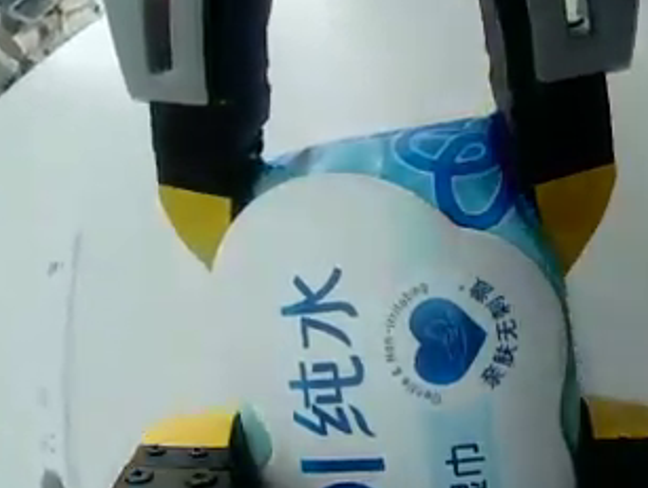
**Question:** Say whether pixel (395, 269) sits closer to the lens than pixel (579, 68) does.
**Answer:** Nope.

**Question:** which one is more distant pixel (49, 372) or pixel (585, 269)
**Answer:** pixel (49, 372)

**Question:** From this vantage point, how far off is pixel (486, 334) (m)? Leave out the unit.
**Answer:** 0.083

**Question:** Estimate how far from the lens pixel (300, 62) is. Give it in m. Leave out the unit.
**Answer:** 0.363

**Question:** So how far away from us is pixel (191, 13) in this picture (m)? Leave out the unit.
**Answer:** 0.078

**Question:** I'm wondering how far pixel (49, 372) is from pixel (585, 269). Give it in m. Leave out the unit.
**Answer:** 0.427

